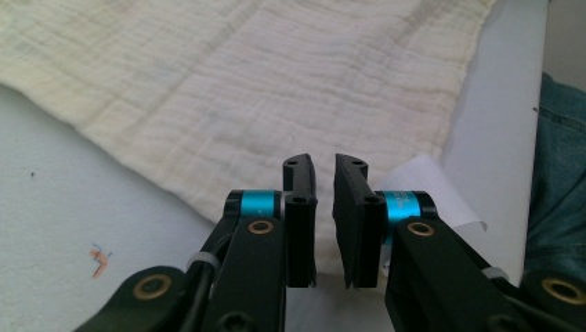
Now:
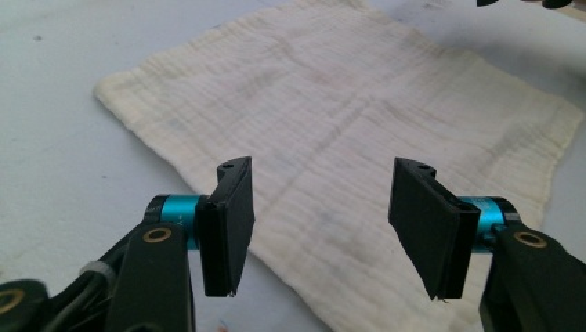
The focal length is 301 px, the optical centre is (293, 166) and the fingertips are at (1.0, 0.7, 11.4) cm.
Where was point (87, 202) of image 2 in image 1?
out of view
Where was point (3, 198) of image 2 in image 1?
out of view
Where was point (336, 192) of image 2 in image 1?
[228, 89]
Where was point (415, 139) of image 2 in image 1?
[322, 23]
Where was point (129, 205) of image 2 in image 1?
out of view
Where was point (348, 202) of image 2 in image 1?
[244, 96]
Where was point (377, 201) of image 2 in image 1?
[277, 90]
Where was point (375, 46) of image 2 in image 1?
out of view
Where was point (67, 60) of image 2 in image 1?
out of view
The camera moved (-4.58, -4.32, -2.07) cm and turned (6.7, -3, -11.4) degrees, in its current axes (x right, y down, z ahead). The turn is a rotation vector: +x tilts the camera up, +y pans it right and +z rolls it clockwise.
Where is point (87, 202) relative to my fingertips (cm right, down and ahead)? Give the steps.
Same point in image 1: out of view, so can't triangulate
Depth ~ 16.1 cm
Right of the camera = (x - centre x) * depth / focal length = (87 - 293) * 16.1 / 301 = -11.0 cm
Down from the camera = (y - centre y) * depth / focal length = (202 - 166) * 16.1 / 301 = 1.9 cm
From the fingertips = (right, down, depth) - fingertips = (-11.0, 1.9, 16.1) - (1.0, 0.7, 11.4) = (-12.0, 1.2, 4.7) cm
Between the fingers? no
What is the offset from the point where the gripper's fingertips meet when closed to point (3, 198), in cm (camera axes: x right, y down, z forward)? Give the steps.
Same point in image 1: out of view, so can't triangulate
Depth ~ 15.6 cm
Right of the camera ~ -15.2 cm
Down from the camera ~ 1.7 cm
From the fingertips = (right, down, depth) - fingertips = (-15.2, 1.7, 15.6) - (1.0, 0.7, 11.4) = (-16.2, 1.0, 4.2) cm
Between the fingers? no
